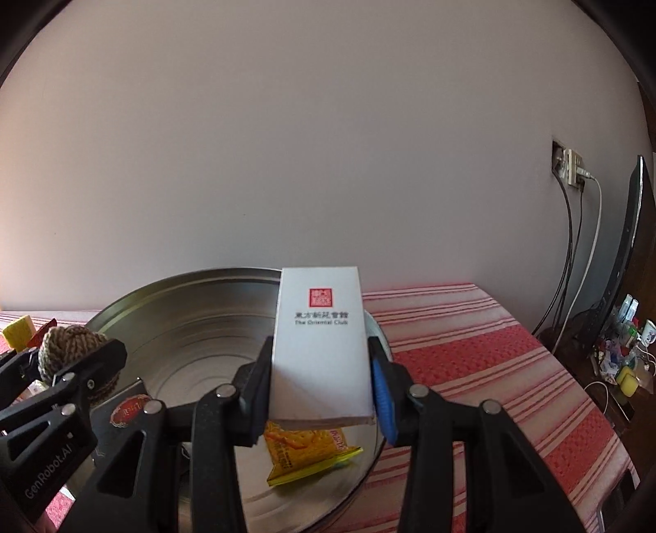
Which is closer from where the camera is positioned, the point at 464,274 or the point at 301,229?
the point at 301,229

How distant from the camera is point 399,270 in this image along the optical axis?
33.3 centimetres

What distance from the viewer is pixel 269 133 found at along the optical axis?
0.756ft

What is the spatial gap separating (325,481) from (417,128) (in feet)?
1.138

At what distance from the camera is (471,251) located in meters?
0.339

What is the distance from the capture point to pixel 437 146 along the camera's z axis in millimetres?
262

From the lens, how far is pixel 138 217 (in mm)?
242

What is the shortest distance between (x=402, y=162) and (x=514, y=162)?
0.215 m

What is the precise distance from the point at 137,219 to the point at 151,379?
19.1cm

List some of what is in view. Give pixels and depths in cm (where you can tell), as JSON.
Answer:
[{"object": "yarn ball", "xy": [70, 349]}, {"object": "dark monitor", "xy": [627, 253]}, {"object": "yellow snack packet", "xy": [308, 455], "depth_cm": 11.7}]

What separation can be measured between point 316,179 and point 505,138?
30.4 centimetres

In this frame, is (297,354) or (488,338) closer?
(297,354)

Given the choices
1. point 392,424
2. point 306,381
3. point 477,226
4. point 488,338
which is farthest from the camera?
point 477,226

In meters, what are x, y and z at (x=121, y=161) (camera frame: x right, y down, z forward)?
(-0.239, -0.138, 0.205)

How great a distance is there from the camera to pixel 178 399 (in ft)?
0.565

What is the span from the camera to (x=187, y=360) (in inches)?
8.16

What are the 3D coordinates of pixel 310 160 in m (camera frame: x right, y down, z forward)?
(-0.012, -0.127, 0.252)

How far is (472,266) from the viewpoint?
351 mm
